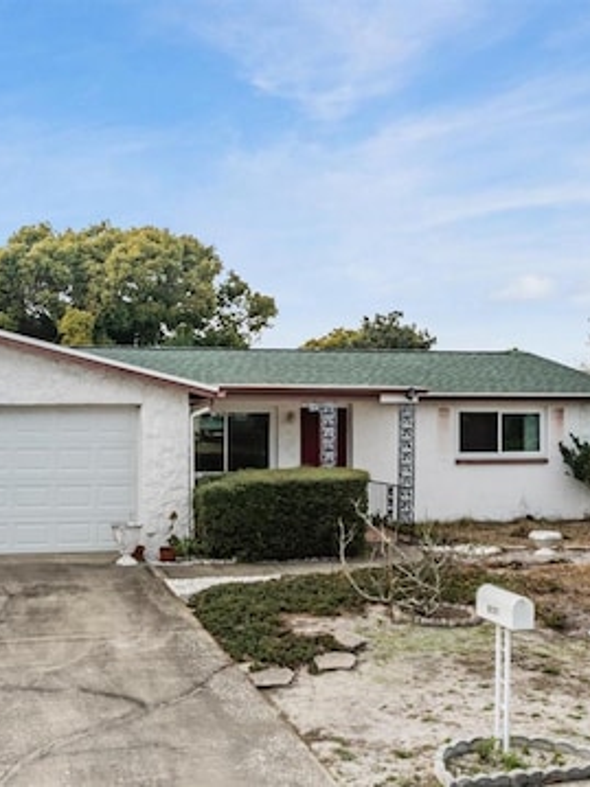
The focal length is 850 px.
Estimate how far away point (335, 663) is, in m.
7.172
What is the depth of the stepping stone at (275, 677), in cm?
682.4
